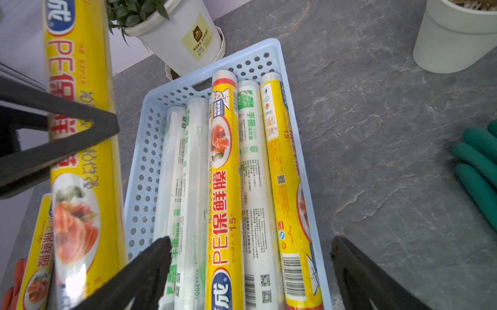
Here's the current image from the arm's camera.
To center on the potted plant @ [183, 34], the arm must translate left.
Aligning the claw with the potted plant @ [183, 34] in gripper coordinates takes 0.122 m left and 0.124 m up.
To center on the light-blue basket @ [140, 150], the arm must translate left.
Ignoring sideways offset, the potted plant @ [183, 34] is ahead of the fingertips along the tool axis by 0.306 m.
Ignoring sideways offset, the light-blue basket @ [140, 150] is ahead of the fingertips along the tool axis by 0.190 m.
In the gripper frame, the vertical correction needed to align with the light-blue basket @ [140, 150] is 0.037 m down.
